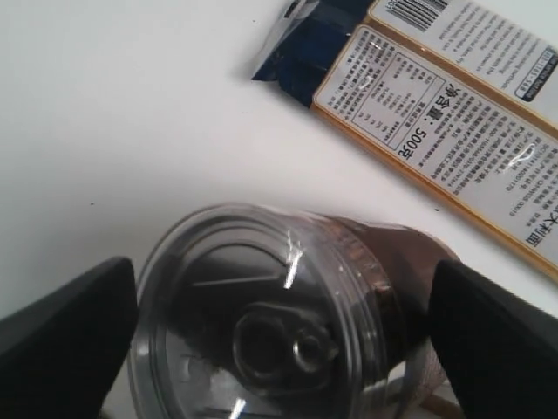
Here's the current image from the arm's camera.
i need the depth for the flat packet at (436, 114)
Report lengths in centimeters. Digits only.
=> 20.3
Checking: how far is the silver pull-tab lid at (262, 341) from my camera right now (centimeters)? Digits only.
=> 10.5
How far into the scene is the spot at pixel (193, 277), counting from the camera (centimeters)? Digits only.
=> 12.0
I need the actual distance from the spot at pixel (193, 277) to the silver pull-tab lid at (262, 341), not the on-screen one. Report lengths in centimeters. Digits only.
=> 2.8
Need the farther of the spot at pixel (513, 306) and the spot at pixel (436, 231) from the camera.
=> spot at pixel (436, 231)
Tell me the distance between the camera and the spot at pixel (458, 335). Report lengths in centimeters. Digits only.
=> 10.7
